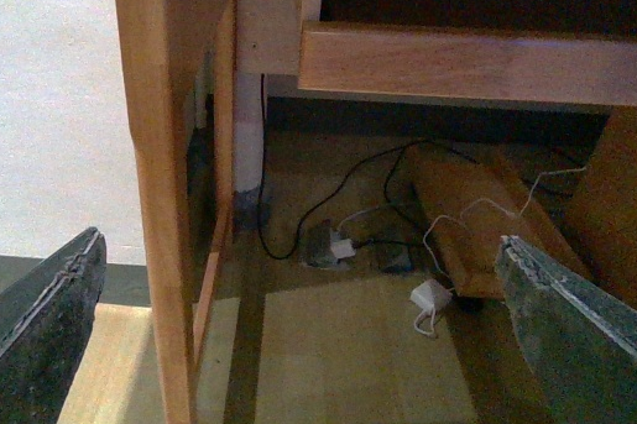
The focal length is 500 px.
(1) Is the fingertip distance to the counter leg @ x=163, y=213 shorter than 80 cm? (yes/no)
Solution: Yes
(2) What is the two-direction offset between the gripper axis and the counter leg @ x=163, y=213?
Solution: Left: 9.0 cm, then down: 19.9 cm
